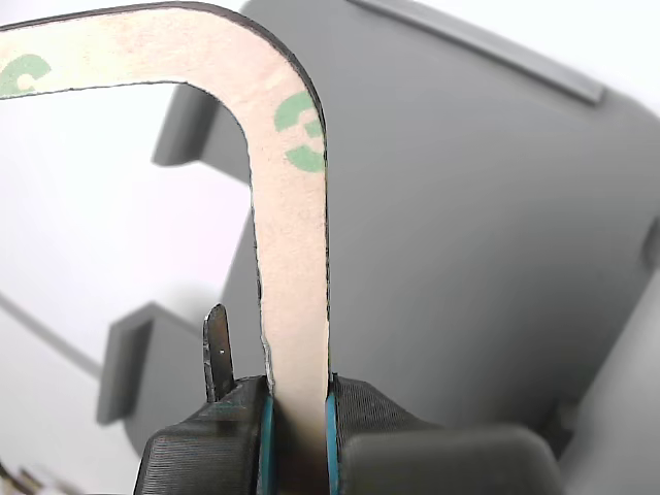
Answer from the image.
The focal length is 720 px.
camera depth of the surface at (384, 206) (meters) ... 0.251
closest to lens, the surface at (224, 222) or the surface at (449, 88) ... surface at (449, 88)
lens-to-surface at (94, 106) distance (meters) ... 0.313
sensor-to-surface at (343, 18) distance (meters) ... 0.232
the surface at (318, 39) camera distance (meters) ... 0.237
